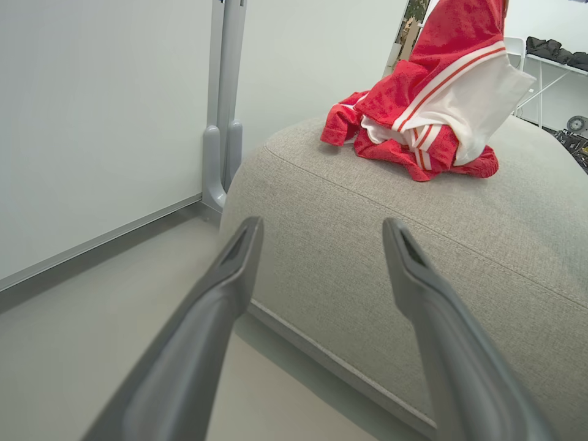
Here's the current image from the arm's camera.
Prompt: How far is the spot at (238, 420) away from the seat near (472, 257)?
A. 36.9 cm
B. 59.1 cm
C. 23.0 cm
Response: A

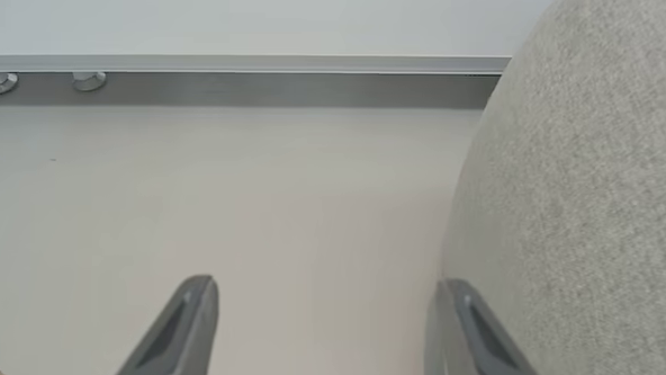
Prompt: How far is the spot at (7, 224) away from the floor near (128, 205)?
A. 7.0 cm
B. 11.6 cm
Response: B

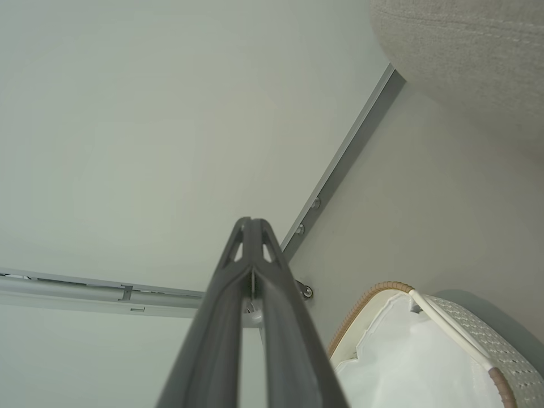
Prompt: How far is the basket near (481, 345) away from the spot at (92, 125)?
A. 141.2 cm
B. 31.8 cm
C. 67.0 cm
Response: C

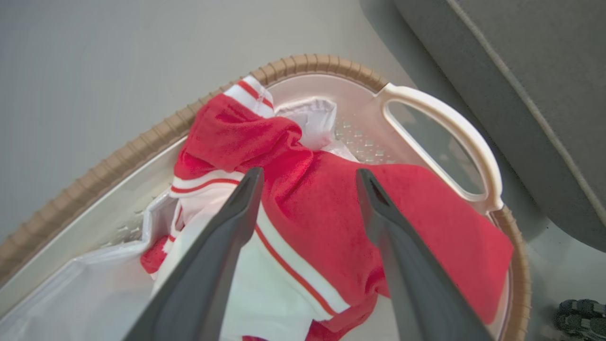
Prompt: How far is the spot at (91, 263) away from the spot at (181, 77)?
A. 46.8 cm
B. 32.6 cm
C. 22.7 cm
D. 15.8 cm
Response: C

